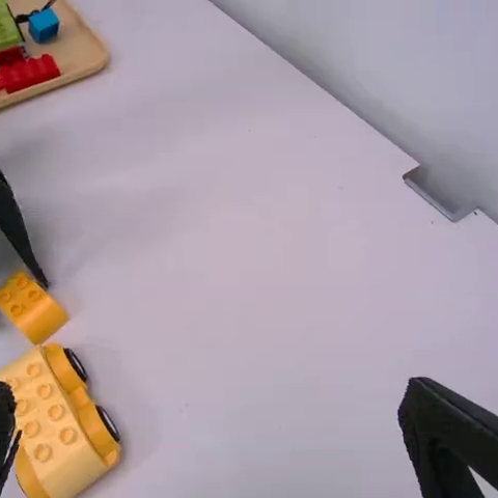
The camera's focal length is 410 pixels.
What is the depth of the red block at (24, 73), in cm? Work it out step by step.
True size: about 6.2 cm
Edges: (3, 80), (56, 65)
Apparent size = sqrt((56 - 3)^2 + (80 - 65)^2) = 55 px
Depth = focal length * true size / apparent size = 410 * 6.2 / 55 = 46.2 cm
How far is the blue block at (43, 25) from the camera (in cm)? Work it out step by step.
True size: about 3.9 cm
Edges: (30, 32), (58, 18)
Apparent size = sqrt((58 - 30)^2 + (32 - 18)^2) = 31 px
Depth = focal length * true size / apparent size = 410 * 3.9 / 31 = 51.6 cm
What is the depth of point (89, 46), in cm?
51.9
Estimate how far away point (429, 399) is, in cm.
8.4
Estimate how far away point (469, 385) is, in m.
0.284
